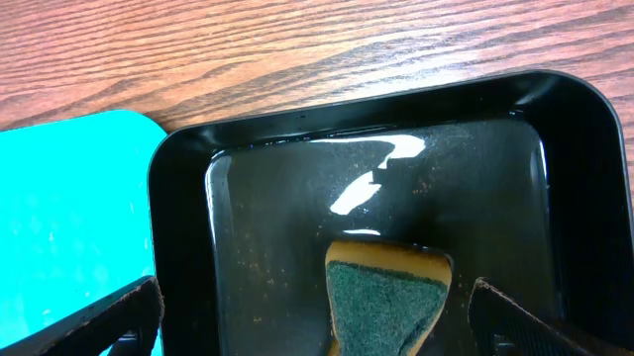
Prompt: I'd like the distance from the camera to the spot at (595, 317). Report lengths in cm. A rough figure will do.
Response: 12 centimetres

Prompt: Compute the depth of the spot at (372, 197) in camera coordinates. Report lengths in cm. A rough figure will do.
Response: 16 centimetres

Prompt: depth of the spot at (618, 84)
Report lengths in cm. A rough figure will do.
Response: 14 centimetres

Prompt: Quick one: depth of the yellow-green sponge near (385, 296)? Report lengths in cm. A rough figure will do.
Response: 13 centimetres

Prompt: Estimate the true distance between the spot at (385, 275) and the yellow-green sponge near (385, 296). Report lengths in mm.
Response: 9 millimetres

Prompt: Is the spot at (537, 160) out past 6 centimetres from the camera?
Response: yes

